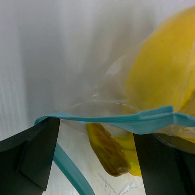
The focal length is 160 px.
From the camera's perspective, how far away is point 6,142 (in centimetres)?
8.3

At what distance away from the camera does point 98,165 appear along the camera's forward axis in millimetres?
180

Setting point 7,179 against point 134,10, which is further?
point 134,10

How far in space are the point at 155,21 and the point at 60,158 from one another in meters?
0.187

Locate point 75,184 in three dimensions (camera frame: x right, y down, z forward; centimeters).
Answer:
(-2.3, 9.1, 16.4)

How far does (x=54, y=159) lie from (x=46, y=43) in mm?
108

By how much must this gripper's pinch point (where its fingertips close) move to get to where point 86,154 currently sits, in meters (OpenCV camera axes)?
(-0.009, 0.042, 0.022)

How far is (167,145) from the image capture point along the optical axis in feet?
0.257

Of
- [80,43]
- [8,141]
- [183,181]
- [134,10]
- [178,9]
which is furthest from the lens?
[178,9]

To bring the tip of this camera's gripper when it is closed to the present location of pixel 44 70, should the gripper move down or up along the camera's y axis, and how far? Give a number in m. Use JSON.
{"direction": "up", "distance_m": 0.044}

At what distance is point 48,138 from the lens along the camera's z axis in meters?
0.118

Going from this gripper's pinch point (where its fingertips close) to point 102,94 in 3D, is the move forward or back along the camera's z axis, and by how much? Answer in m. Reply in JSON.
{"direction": "forward", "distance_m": 0.020}

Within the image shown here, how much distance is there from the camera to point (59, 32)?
0.460ft

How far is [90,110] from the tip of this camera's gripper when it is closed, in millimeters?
18

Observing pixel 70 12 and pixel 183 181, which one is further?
pixel 70 12

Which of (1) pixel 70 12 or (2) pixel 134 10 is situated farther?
(2) pixel 134 10

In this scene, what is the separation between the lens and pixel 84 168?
0.173 m

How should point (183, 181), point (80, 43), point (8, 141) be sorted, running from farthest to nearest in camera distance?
1. point (80, 43)
2. point (8, 141)
3. point (183, 181)

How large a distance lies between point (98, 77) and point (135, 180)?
0.475ft

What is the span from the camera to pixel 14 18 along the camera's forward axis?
12.3 centimetres

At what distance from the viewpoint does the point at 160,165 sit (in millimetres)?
84

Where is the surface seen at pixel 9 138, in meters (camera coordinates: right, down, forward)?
(-0.050, 0.024, 0.089)

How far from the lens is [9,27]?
0.123 meters

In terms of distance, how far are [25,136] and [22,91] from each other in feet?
0.181

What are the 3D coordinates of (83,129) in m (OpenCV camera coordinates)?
(-0.015, 0.034, 0.165)

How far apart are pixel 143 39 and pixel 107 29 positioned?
48 millimetres

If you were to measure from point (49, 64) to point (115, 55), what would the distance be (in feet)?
0.231
